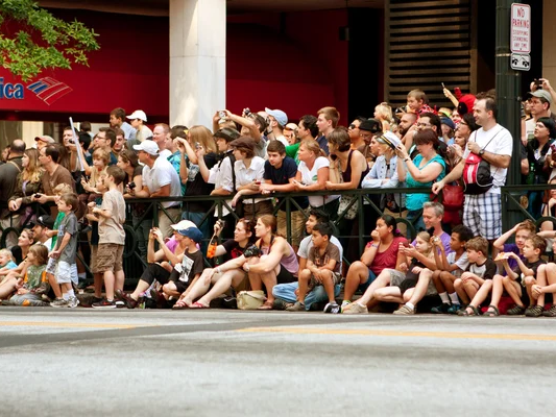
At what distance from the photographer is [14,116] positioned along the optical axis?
2787 cm

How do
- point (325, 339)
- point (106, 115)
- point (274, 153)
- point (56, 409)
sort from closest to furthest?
point (56, 409), point (325, 339), point (274, 153), point (106, 115)

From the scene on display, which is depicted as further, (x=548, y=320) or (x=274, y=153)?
(x=274, y=153)

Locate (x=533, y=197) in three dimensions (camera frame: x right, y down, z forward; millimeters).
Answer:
(2754, -118, 14221)

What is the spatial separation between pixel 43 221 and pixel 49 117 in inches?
448

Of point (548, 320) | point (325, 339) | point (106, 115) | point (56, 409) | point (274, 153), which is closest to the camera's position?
point (56, 409)

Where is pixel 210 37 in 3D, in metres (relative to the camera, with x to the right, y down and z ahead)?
(-1.35, -3.41, 26.23)

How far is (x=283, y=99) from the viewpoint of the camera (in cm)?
3091

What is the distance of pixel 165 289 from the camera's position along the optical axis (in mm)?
15613

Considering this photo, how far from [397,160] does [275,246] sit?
1712 millimetres

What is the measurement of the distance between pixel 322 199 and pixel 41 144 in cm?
485

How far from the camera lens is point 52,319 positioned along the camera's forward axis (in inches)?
507

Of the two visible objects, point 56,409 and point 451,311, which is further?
point 451,311

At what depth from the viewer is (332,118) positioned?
1631cm

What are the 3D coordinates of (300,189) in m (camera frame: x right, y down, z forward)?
(0.27, -0.23, 15.50)

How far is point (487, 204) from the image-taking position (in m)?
14.0

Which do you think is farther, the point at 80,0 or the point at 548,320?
the point at 80,0

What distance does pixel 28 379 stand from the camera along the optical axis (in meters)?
7.93

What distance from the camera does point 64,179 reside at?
696 inches

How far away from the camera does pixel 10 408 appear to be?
702 centimetres

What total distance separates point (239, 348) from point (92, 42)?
14.8 meters

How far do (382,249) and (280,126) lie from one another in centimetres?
373

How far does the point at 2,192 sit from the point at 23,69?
4.84 m
